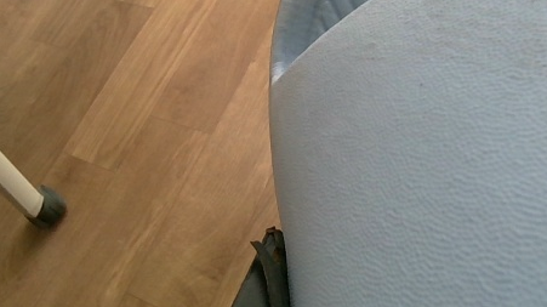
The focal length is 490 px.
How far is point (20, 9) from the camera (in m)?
0.987
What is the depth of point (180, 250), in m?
0.620
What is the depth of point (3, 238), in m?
0.711
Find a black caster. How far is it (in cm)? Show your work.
Position in the image: (53, 206)
Edges: (43, 227), (55, 192)
Size in the image = √((55 − 43)² + (227 − 192)²) = 37 px
Actual size ≈ 5.3 cm
Distance from the camera = focal length × actual size ÷ size in the image = 490 × 5.3 ÷ 37 = 70.2 cm
